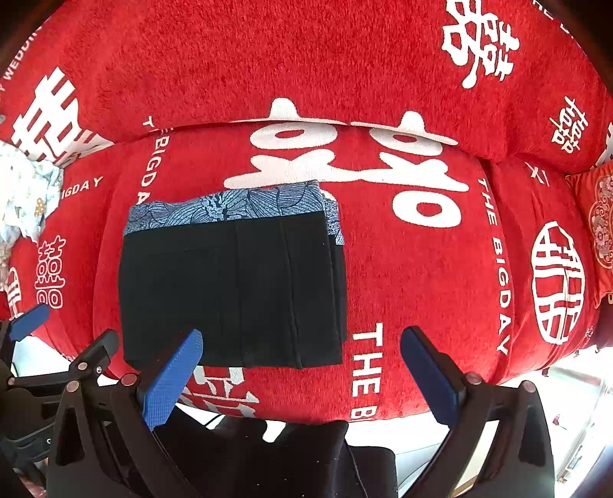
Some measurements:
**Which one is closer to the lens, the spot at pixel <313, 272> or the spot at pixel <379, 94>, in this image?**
the spot at pixel <313, 272>

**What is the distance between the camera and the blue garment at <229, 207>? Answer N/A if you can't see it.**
0.242 meters

